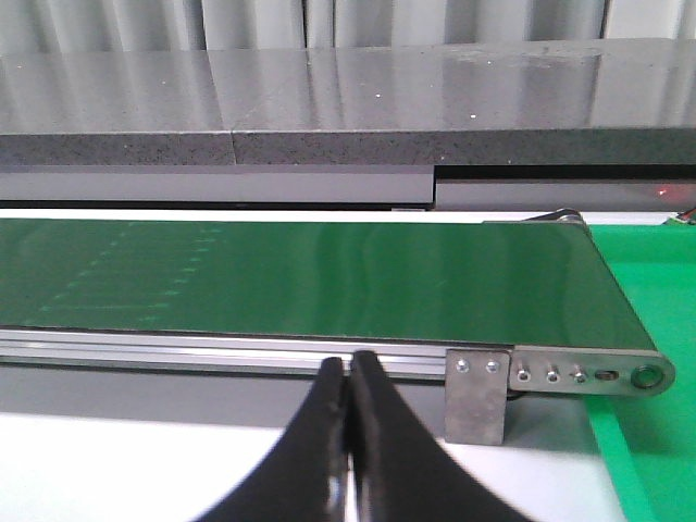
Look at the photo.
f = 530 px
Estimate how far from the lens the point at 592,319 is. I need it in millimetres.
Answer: 293 mm
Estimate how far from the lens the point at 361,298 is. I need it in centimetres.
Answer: 32.6 cm
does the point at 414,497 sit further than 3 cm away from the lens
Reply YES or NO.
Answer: YES
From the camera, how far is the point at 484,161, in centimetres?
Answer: 53.0 cm
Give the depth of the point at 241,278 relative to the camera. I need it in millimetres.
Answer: 354 mm
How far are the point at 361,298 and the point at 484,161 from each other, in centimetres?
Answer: 26.7 cm
